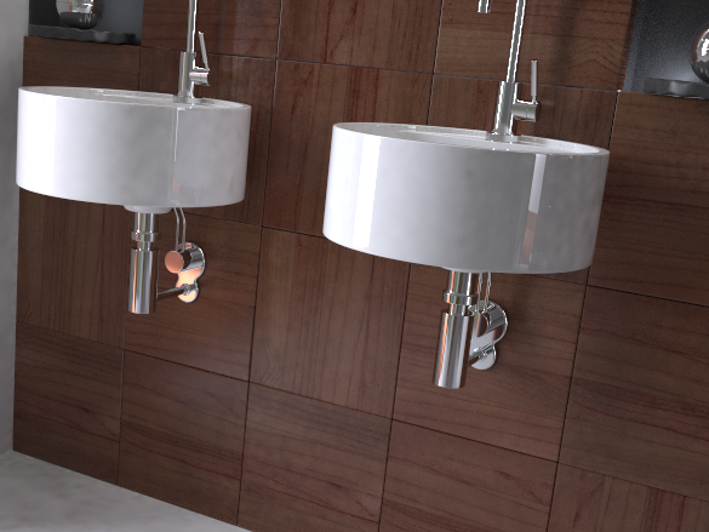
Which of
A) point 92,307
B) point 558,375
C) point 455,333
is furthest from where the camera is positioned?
point 92,307

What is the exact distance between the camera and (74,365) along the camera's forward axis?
2348mm

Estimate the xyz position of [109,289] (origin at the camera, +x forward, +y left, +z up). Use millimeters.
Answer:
(2276, 525, -49)

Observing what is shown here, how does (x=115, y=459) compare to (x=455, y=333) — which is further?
(x=115, y=459)

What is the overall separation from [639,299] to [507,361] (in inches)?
9.9

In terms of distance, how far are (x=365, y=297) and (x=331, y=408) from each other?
235 mm

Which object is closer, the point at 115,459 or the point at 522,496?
the point at 522,496

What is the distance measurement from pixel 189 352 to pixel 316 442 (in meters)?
0.33

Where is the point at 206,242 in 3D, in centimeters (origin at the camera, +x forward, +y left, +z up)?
(215, 30, 5)

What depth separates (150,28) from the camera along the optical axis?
2.14 metres

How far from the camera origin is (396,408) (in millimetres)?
2010

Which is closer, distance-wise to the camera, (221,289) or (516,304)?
(516,304)

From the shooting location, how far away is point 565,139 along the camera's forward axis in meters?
1.81

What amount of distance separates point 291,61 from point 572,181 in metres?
0.70

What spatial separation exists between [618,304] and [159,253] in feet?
2.75

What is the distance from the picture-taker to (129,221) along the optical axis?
223 cm

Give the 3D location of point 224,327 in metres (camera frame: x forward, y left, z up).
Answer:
(2.15, 0.26, -0.12)

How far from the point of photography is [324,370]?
2.07 m

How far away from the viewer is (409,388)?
199cm

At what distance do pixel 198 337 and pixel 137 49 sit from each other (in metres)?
0.60

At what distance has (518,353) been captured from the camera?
1894 mm

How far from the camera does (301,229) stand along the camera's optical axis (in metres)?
2.05

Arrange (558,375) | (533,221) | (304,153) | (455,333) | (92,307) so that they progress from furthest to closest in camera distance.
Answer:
(92,307) > (304,153) > (558,375) > (455,333) > (533,221)
